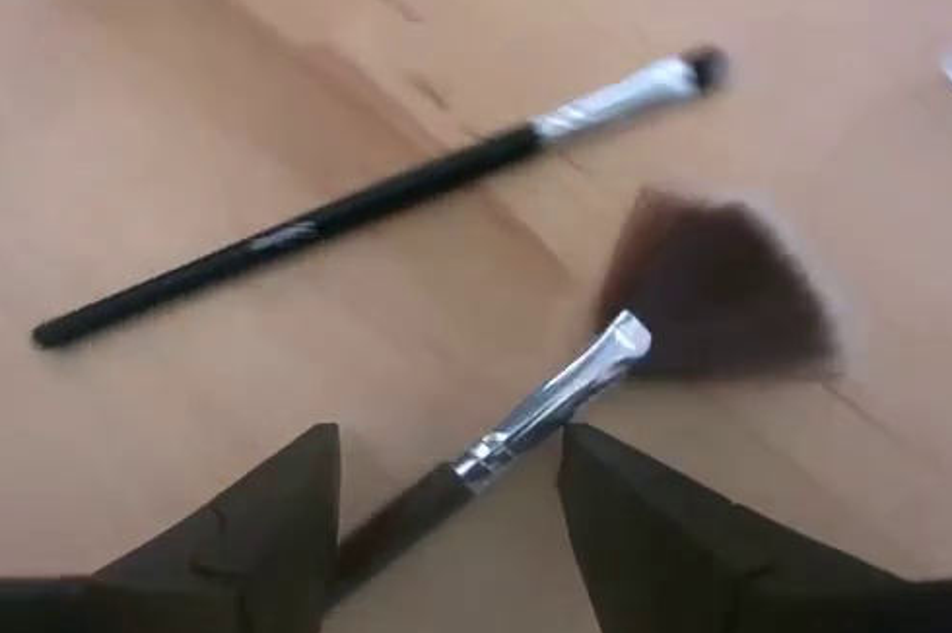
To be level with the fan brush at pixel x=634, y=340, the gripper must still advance 0.005 metres.
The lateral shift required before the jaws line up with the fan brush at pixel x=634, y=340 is 0.030 metres to the right.
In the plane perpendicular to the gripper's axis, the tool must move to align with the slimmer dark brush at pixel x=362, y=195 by 0.017 metres to the left and 0.041 metres up.
